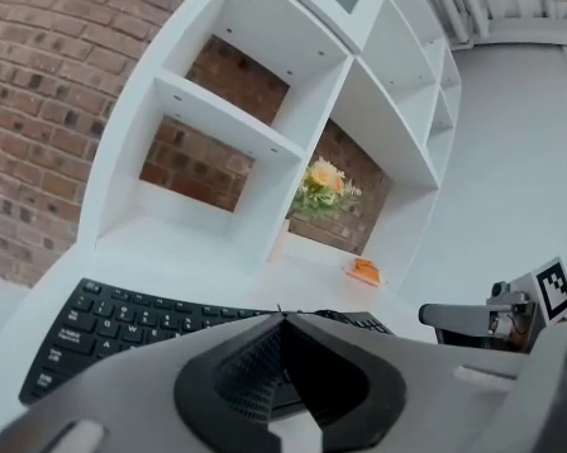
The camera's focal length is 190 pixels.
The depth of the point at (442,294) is 24 in.
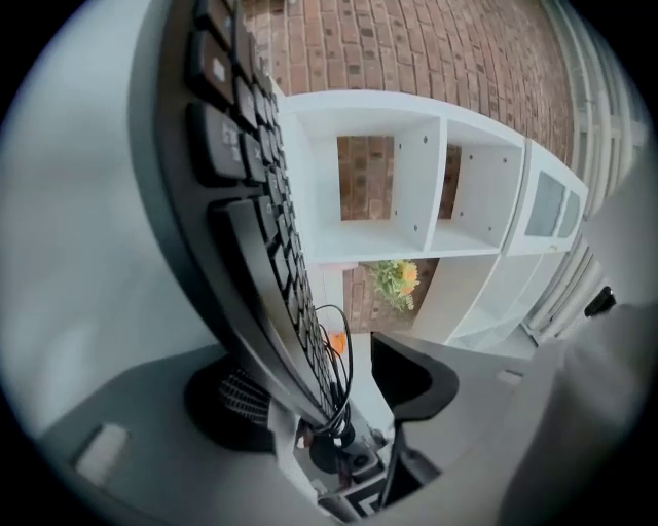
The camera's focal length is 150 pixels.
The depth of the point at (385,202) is 22 in.
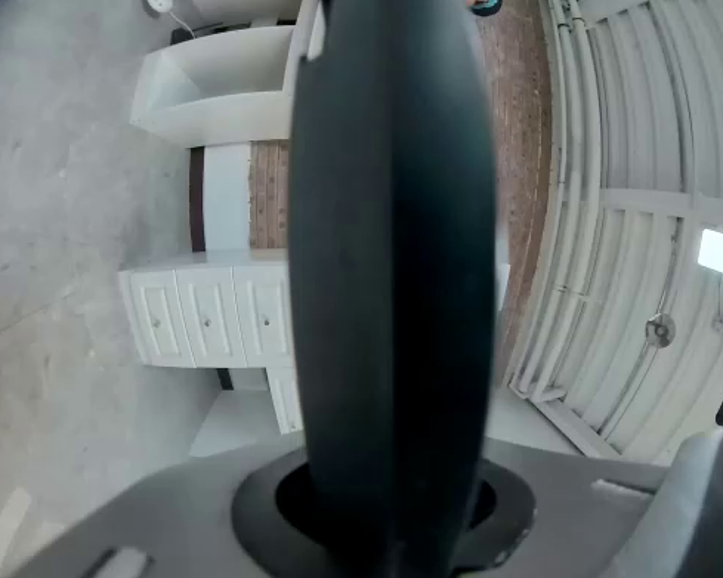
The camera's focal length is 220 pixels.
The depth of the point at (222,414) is 46 in.
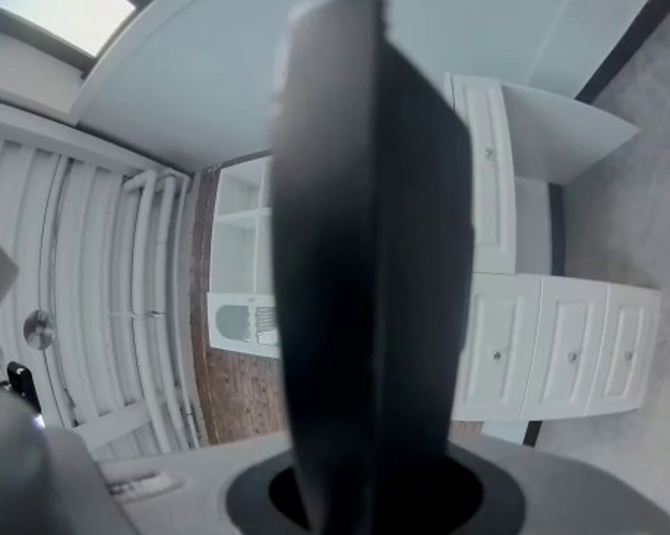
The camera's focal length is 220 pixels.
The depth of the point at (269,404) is 54 in.
